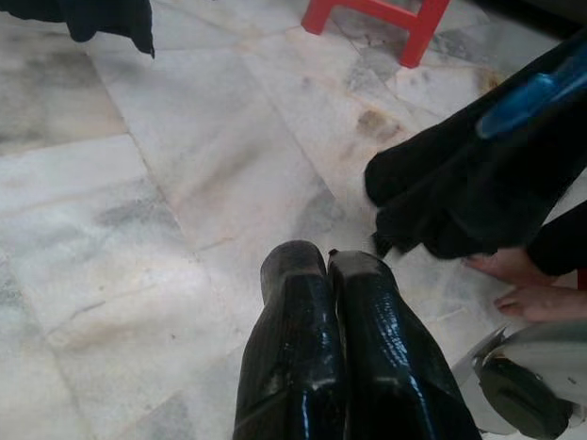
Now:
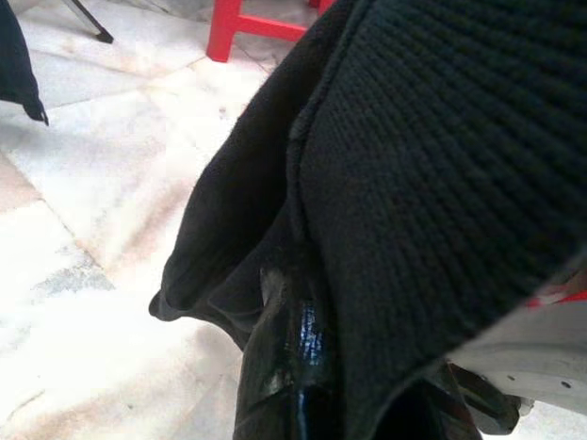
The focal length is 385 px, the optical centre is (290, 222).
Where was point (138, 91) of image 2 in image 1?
[230, 49]
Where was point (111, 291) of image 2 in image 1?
[175, 229]
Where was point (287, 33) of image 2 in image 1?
[388, 14]
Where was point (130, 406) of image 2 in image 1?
[173, 336]
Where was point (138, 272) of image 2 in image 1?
[201, 217]
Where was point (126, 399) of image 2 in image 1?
[171, 329]
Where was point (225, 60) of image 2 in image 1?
[318, 33]
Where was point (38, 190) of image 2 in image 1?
[126, 124]
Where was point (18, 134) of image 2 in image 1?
[119, 70]
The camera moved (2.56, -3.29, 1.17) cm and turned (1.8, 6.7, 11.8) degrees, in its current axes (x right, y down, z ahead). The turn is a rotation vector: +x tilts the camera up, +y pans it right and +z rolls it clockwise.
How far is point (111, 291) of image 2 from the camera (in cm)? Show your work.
Same point in image 1: (175, 229)
Lens distortion: small
With the camera's turn undone = (175, 229) rotated by (-1.8, -6.7, -11.8) degrees = (129, 271)
Parallax in y = 271 - 291 = -20 px
Pixels from centre = 271 - 222 = 49 px
Depth = (focal length × move down - pixels from centre × move ahead) / parallax = (385 × (-3.29) - 49 × 1.17) / (-20) = (-1266.65 - 57.33) / (-20) = -1323.98 / (-20) = 66.2 cm
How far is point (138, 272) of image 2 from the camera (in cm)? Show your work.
Same point in image 1: (201, 217)
Lens distortion: small
With the camera's turn undone = (201, 217) rotated by (-1.8, -6.7, -11.8) degrees = (154, 253)
Parallax in y = 253 - 272 = -19 px
Pixels from centre = 253 - 222 = 31 px
Depth = (focal length × move down - pixels from centre × move ahead) / parallax = (385 × (-3.29) - 31 × 1.17) / (-19) = (-1266.65 - 36.27) / (-19) = -1302.92 / (-19) = 68.6 cm
